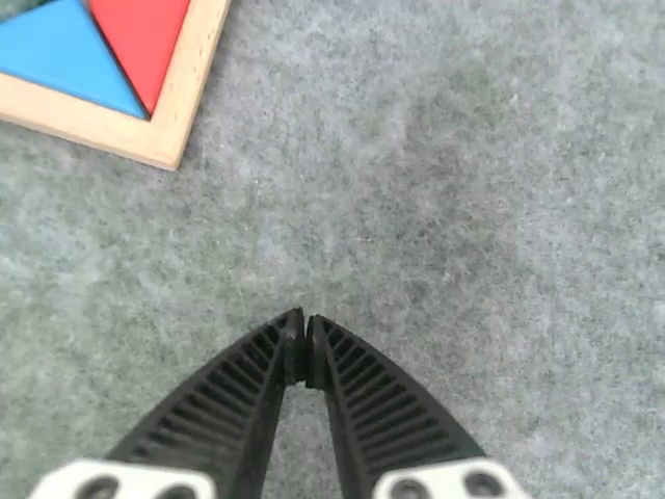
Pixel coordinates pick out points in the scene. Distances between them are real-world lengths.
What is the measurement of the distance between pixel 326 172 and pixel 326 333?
0.05m

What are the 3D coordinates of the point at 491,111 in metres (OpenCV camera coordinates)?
(0.052, -0.048, 0.164)

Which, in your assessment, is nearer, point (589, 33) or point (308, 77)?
point (308, 77)

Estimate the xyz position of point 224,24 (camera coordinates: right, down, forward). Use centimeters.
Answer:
(-3.6, -6.8, 14.2)

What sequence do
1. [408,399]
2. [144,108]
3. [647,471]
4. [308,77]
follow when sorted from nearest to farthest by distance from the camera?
[408,399], [144,108], [308,77], [647,471]

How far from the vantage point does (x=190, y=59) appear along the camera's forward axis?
5.09 inches

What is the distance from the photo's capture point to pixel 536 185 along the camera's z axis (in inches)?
6.57

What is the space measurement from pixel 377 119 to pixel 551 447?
125 millimetres

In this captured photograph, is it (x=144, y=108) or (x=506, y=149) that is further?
(x=506, y=149)

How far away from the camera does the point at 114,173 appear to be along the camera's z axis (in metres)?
0.13

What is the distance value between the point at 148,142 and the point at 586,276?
0.15m

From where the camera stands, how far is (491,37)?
6.55 inches

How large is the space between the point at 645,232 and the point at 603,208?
2.1 centimetres

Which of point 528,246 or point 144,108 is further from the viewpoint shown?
point 528,246

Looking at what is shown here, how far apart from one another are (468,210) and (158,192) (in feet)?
0.32

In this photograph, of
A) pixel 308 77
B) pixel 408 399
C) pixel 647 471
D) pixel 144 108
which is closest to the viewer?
pixel 408 399

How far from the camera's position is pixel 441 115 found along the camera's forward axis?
159 mm

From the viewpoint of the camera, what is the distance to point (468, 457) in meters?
0.08

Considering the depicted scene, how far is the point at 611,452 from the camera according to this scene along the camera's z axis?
16.6 cm

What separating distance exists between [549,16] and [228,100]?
12.3 cm

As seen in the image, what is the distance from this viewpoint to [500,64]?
16.6 cm

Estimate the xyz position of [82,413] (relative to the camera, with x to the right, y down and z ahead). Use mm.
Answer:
(-68, 42, 122)

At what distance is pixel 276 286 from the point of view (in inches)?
5.45
